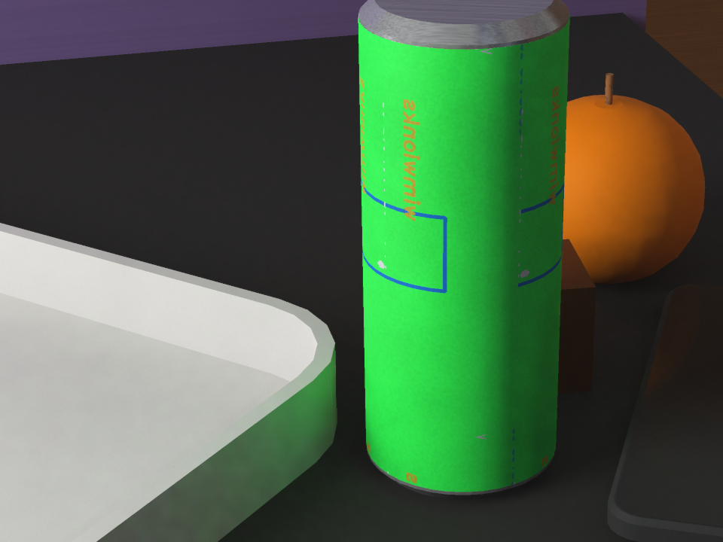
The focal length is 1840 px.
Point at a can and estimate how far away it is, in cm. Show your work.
Position in the image: (462, 239)
Edges: (362, 249), (562, 249)
Size in the image = 562 - 362 = 200 px
Real size ~ 5.2 cm
Distance from the camera = focal length * real size / size in the image = 1840 * 5.2 / 200 = 47.8 cm
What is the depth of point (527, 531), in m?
0.484
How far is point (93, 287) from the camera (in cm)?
58.7
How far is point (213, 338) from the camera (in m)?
0.566
